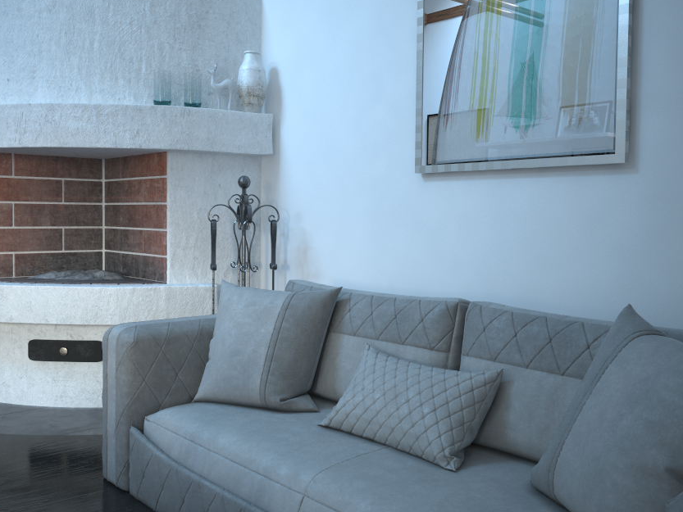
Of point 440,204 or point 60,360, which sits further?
point 60,360

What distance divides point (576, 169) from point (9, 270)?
122 inches

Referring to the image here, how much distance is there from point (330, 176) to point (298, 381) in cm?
142

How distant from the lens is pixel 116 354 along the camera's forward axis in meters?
2.68

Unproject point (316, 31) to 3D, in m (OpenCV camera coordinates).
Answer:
(-0.13, -1.17, 3.77)

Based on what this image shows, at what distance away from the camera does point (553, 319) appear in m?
2.13

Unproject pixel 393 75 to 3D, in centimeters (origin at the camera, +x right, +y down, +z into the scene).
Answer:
(24, -84, 337)

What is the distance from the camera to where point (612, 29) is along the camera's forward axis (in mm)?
2544

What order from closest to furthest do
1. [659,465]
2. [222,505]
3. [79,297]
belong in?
[659,465], [222,505], [79,297]

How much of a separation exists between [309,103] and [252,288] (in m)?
1.39

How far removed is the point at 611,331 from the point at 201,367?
1.59m

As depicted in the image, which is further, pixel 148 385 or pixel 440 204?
pixel 440 204

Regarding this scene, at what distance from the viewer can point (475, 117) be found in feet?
9.82

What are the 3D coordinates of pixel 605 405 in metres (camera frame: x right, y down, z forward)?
(0.59, 0.33, 1.66)

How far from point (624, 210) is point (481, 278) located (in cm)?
67

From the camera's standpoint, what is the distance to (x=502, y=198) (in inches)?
116

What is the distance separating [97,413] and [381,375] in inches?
81.4

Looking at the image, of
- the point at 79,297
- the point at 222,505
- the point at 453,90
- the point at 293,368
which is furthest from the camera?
the point at 79,297

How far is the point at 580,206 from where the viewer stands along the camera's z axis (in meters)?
2.69

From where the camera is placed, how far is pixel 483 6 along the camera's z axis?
9.66 feet

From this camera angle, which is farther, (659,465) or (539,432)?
(539,432)

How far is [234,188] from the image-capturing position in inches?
160

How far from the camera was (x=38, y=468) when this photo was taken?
292 cm
